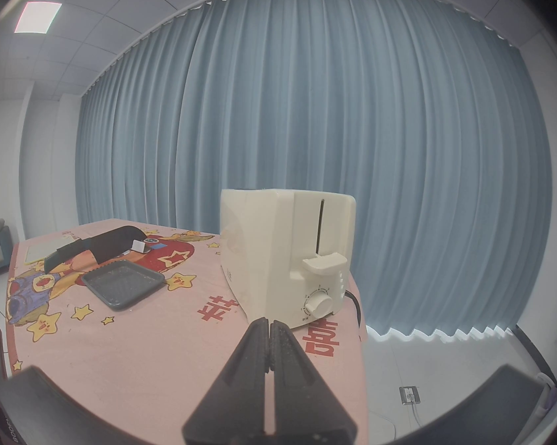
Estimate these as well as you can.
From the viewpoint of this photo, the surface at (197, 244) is 0.455 metres away.
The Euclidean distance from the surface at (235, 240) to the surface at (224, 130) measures 1.041 metres.
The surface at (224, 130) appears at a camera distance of 1.000 metres.
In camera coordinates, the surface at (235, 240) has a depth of 0.212 metres.
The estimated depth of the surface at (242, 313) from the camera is 0.204 metres.
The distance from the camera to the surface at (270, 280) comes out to 0.151 metres.
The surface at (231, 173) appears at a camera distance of 1.036 metres.
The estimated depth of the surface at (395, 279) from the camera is 0.898 metres.
